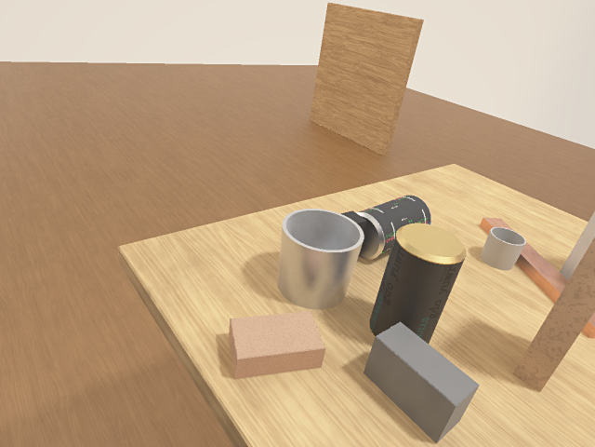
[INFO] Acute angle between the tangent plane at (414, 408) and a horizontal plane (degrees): 90
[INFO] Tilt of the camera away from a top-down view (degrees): 60
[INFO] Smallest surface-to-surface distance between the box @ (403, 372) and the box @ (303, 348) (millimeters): 41
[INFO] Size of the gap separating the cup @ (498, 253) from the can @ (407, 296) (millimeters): 195
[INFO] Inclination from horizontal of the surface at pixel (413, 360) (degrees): 1
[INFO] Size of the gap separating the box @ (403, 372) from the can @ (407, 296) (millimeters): 9
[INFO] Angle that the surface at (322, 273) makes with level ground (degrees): 87
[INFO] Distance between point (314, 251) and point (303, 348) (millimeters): 97
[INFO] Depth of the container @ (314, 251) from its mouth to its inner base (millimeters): 79
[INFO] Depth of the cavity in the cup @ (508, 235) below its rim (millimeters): 42
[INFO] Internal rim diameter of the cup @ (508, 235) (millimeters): 45
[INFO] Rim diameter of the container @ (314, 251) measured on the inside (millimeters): 83
